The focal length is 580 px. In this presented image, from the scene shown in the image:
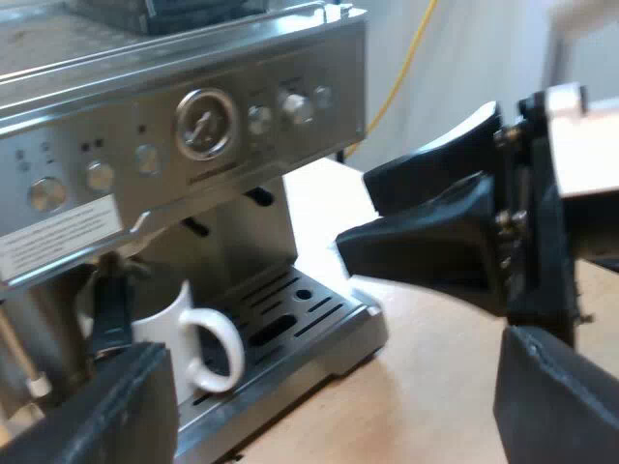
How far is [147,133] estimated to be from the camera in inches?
13.35

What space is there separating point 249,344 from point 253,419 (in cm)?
7.1

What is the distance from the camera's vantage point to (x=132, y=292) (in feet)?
1.24

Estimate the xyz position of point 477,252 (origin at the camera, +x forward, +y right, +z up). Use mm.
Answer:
(233, 63, -2)

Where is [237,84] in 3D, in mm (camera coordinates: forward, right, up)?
(373, -51, 103)

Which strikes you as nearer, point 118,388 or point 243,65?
point 118,388

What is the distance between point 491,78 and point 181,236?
108.8cm

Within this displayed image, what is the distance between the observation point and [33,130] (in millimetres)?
293

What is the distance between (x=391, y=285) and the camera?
0.69 m

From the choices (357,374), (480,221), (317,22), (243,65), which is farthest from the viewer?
(357,374)

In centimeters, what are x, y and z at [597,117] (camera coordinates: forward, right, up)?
(20.8, 9.8, 4.5)

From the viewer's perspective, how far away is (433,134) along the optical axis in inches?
62.42

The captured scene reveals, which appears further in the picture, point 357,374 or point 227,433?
point 357,374

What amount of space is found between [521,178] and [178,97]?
0.688 ft

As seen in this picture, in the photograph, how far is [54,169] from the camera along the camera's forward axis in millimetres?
307

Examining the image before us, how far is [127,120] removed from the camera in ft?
1.07

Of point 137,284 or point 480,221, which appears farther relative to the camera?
point 137,284

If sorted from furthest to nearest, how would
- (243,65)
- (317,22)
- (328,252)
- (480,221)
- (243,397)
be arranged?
(328,252), (243,397), (317,22), (243,65), (480,221)

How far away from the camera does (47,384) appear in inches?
17.73

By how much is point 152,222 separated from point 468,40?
3.963ft

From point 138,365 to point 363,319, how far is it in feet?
1.51

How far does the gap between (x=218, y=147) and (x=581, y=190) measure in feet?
0.79

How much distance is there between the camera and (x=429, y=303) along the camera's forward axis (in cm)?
65.8
